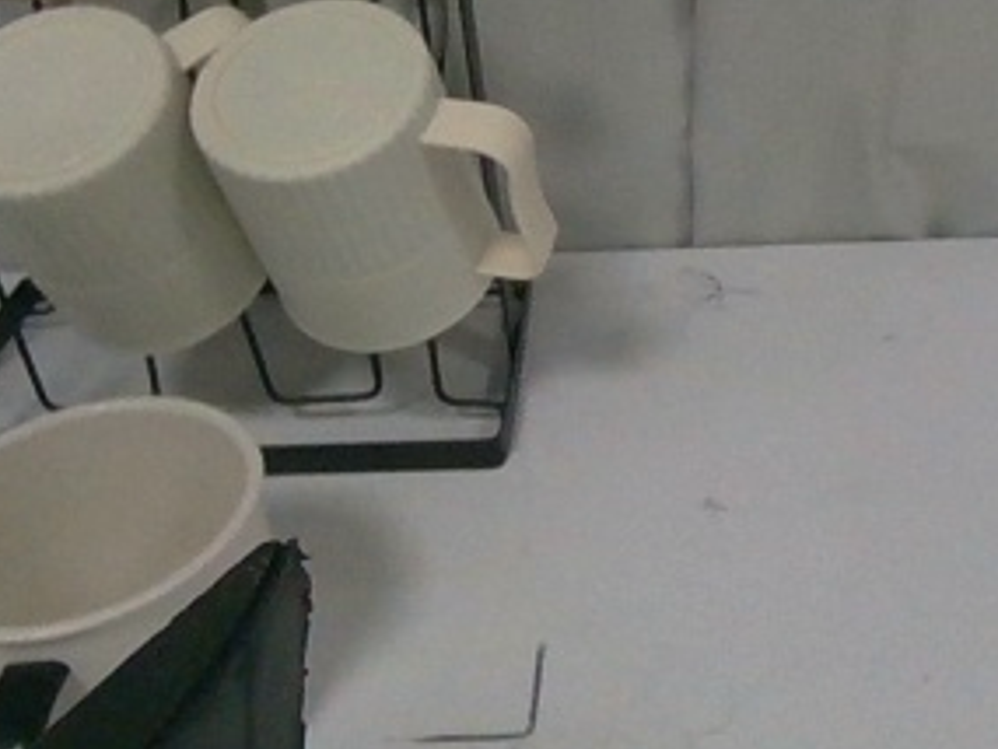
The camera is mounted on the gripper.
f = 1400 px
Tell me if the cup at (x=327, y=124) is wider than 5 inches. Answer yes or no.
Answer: no
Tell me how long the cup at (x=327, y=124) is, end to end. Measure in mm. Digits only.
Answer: 116
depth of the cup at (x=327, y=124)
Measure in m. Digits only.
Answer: 0.414
